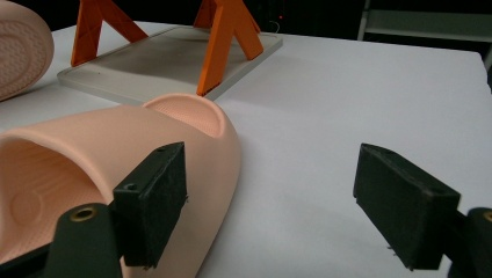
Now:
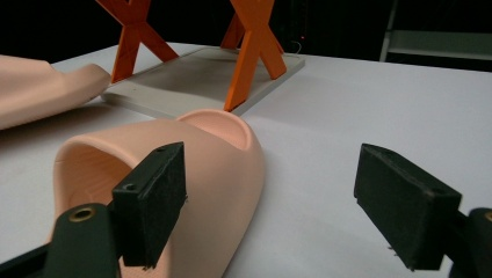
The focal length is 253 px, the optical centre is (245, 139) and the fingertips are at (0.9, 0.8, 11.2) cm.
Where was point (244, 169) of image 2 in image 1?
[217, 158]
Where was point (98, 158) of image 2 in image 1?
[43, 154]
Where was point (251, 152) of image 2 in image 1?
[225, 139]
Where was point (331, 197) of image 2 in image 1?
[312, 184]
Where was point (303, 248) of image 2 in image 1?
[284, 240]
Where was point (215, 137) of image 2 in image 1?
[185, 124]
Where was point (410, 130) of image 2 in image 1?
[390, 111]
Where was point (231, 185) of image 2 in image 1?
[203, 177]
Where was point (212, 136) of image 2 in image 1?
[182, 123]
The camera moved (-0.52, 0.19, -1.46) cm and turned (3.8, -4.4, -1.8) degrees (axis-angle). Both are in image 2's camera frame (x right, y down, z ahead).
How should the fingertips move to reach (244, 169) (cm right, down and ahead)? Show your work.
Match in image 1: (217, 158)
Lens distortion: small
Without the rotation = (217, 158) rotated by (-3.8, 4.4, 1.8) degrees = (236, 174)
Disparity in x = 236 - 244 = -8 px, too small to triangulate
Estimated depth ~ 17.0 cm
Right of the camera = (x - centre x) * depth / focal length = (244 - 245) * 17.0 / 253 = -0.1 cm
Down from the camera = (y - centre y) * depth / focal length = (169 - 139) * 17.0 / 253 = 2.0 cm
Offset = (right, down, depth) - fingertips = (-0.1, 2.0, 17.0) - (0.9, 0.8, 11.2) = (-1.0, 1.2, 5.8) cm
Between the fingers? no
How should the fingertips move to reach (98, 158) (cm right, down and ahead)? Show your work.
Match in image 1: (43, 154)
Lens distortion: small
Without the rotation = (43, 154) rotated by (-3.8, 4.4, 1.8) degrees = (72, 164)
Disparity in x = 72 - 98 = -26 px
Pixels from centre = 72 - 245 = -173 px
Depth = (focal length * move right - pixels from centre * move ahead) / disparity = (253 * (-0.52) - (-173) * (-1.46)) / (-26) = (-131.56 - 252.58) / (-26) = -384.14 / (-26) = 14.8 cm
Right of the camera = (x - centre x) * depth / focal length = (98 - 245) * 14.8 / 253 = -8.6 cm
Down from the camera = (y - centre y) * depth / focal length = (158 - 139) * 14.8 / 253 = 1.1 cm
Offset = (right, down, depth) - fingertips = (-8.6, 1.1, 14.8) - (0.9, 0.8, 11.2) = (-9.5, 0.3, 3.6) cm
Between the fingers? no
